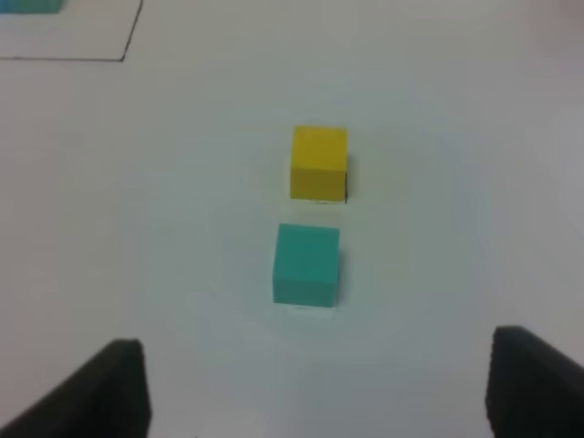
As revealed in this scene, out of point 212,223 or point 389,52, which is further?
point 389,52

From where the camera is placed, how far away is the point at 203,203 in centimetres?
42.1

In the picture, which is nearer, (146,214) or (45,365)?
(45,365)

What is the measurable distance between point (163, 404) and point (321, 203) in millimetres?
181

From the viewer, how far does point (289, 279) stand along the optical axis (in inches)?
13.73

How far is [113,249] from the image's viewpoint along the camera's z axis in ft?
1.296

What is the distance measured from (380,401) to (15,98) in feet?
1.260

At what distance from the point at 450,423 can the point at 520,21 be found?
41.5 centimetres

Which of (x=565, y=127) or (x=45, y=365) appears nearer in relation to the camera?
(x=45, y=365)

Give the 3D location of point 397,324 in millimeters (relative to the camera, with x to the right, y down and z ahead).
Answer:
(69, 70, 370)

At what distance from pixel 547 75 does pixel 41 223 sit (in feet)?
1.483

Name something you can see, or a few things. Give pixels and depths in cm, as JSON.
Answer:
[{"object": "yellow cube", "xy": [318, 161], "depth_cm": 39.9}]

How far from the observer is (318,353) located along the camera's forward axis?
0.357 meters

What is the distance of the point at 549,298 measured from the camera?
38.5cm

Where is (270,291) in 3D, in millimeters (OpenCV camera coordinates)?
(-16, 49, 381)

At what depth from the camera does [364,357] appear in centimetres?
35.7

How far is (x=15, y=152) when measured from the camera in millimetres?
442

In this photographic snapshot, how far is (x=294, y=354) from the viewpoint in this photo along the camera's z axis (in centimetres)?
35.6
